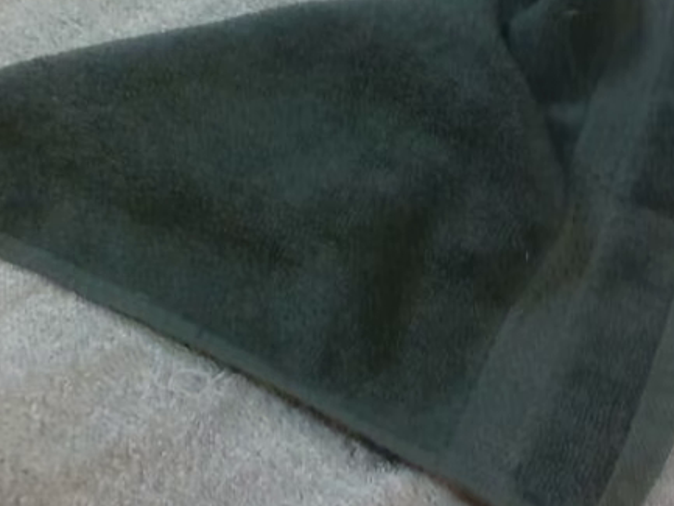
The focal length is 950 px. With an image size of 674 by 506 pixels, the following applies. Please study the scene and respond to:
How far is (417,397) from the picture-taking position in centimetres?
30.7

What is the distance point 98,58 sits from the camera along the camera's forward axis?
0.317 m

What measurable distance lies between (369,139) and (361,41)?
3.6 cm

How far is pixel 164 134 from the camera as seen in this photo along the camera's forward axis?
316mm

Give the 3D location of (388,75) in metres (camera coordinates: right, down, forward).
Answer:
(0.018, -0.062, 0.334)

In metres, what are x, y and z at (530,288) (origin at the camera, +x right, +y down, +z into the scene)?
(0.066, 0.012, 0.325)

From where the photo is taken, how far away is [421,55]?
33.5 cm

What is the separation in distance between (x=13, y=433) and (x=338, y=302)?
107 millimetres

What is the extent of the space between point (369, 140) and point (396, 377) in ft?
0.269

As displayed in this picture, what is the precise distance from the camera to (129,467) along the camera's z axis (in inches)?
11.25

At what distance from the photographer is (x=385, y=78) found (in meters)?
0.333

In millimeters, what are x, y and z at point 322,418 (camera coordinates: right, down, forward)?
(-5, 53, 302)

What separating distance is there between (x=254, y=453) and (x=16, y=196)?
0.364ft

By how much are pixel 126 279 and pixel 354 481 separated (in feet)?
0.318

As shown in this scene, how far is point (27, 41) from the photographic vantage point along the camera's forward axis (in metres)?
0.317

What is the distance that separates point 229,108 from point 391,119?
56mm

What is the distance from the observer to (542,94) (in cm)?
34.6

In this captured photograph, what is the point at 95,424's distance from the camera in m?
0.288
